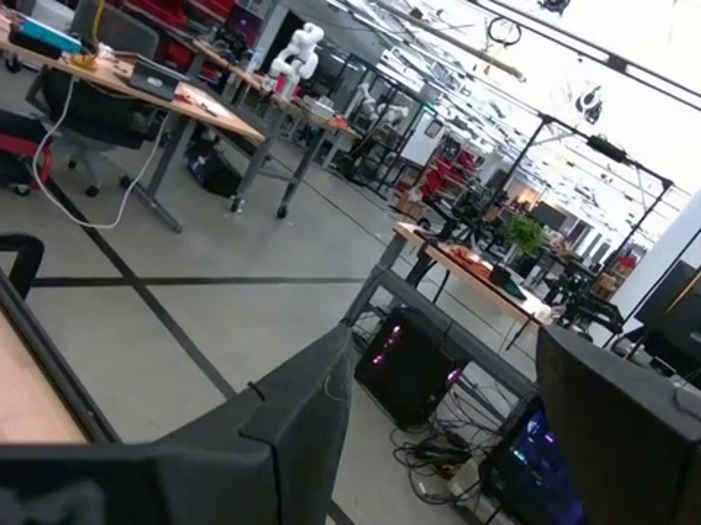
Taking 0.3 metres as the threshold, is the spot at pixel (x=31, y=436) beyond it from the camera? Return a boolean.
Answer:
true
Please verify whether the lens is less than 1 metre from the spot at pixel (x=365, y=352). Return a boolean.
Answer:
false
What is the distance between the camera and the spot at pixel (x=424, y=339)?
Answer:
approximately 2.43 metres
